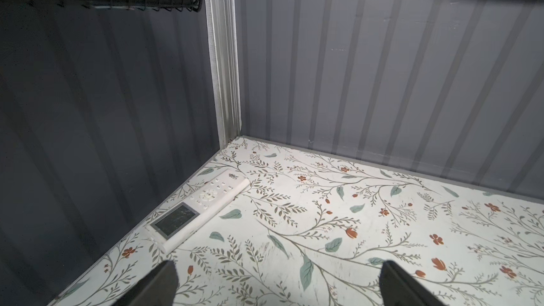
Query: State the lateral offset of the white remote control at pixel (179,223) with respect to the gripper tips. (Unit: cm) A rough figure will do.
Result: For the white remote control at pixel (179,223): 13 cm to the left.
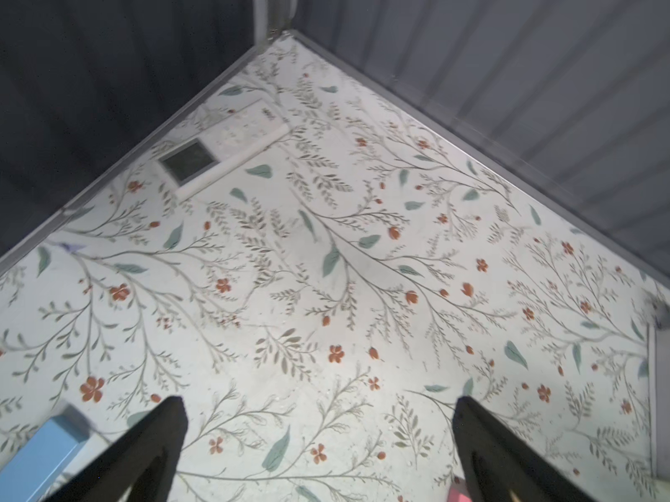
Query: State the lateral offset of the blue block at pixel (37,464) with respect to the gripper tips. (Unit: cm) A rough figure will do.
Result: For the blue block at pixel (37,464): 20 cm to the left.
